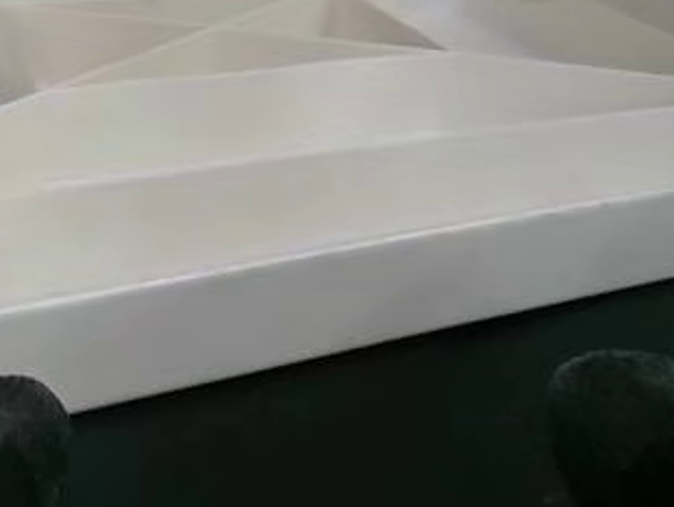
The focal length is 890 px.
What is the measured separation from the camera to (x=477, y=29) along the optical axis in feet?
1.47

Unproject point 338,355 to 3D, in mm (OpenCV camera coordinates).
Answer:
(0, 25, 219)

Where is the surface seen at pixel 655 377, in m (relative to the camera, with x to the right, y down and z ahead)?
(0.032, 0.012, 0.091)

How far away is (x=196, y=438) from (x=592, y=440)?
11.3 cm

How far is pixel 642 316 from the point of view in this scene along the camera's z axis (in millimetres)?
243

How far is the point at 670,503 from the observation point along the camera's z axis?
0.08 meters

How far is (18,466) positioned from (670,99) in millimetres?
302

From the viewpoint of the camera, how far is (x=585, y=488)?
9.3 centimetres

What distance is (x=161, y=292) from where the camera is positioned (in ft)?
0.59

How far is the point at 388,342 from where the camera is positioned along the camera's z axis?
0.23 metres

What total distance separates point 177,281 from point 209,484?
0.138 feet

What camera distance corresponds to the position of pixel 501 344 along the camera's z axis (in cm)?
22.9

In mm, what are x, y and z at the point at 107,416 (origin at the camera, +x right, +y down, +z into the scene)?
(-50, 36, 190)

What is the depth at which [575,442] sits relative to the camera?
0.10 m

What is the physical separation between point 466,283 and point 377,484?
0.06 metres

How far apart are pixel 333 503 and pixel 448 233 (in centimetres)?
7.0

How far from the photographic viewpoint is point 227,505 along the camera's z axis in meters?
0.17

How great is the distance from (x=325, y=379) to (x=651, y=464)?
0.13 m
